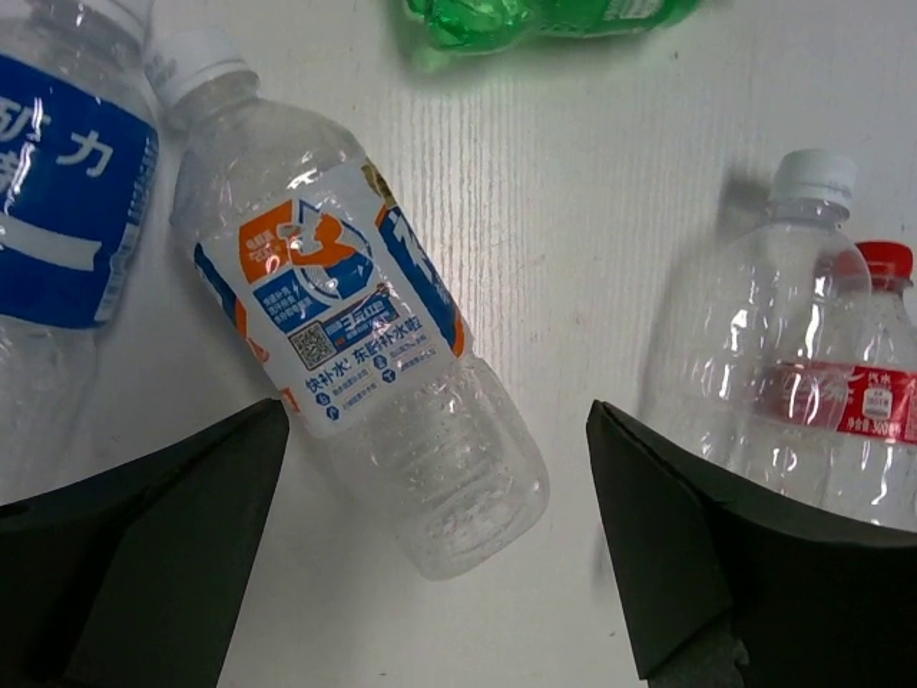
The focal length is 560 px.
Which horizontal direction does the blue label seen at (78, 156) take toward the green bottle in this image, right or left? Answer in JSON.
=> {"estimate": "right"}
I need the image direction: is the blue label up or down from the green bottle in this shot? Answer in JSON.
=> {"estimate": "down"}
